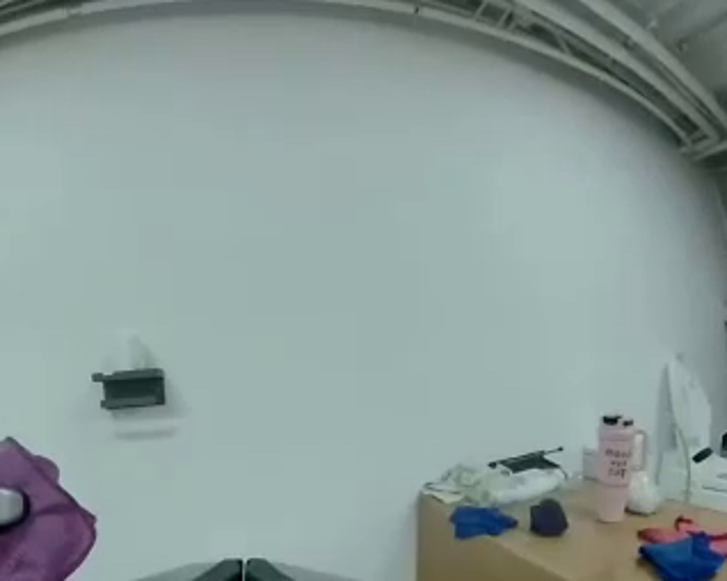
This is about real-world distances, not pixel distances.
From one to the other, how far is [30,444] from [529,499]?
4.622 feet

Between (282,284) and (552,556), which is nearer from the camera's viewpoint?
(552,556)

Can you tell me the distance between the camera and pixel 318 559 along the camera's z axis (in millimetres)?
781

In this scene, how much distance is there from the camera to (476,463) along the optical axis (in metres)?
1.046

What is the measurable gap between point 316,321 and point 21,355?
840 mm

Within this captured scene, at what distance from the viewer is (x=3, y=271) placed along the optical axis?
0.664 meters

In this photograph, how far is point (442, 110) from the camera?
1389 mm

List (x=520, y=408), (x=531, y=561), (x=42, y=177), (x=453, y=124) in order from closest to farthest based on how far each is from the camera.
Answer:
(x=531, y=561) < (x=42, y=177) < (x=520, y=408) < (x=453, y=124)

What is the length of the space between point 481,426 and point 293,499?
64.5cm

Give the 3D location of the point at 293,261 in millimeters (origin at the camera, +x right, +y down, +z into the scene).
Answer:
(-190, -84, 986)

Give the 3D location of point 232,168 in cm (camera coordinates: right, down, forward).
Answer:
(-36.3, -37.8, 100.1)

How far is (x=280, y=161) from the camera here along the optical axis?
1.064 metres

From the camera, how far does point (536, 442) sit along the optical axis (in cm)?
116.6

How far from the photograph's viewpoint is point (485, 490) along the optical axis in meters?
0.861

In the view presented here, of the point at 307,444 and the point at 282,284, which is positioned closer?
the point at 307,444

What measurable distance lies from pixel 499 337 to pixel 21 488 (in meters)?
1.268

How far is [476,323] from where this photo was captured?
1.171 meters

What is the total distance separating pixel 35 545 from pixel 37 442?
0.818 meters

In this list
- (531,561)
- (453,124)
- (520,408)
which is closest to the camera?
(531,561)

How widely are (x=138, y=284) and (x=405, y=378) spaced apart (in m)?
0.802

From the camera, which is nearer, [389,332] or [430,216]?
[389,332]

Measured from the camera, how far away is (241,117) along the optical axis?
41.91 inches

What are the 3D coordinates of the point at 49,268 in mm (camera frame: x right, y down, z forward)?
(-834, -125, 721)
